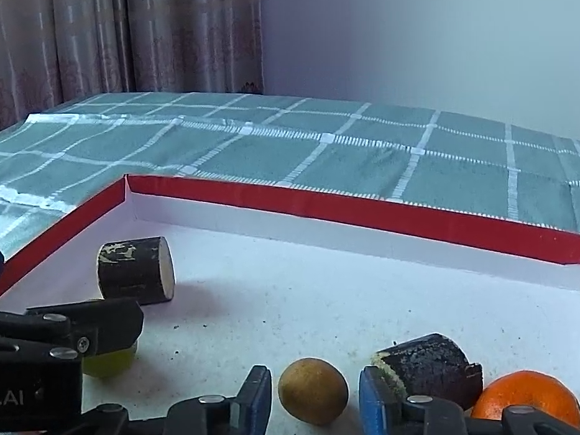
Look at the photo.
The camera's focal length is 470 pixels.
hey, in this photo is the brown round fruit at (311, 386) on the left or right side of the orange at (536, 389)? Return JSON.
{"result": "left"}
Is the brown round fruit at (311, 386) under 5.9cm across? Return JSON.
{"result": true}
